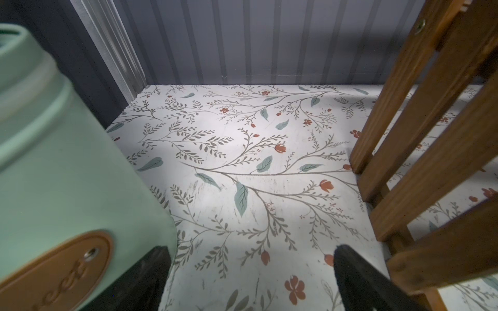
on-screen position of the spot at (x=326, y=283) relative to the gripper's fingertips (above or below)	below
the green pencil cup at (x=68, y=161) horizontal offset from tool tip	left: 2.8 in
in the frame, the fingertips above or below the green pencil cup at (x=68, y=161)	below
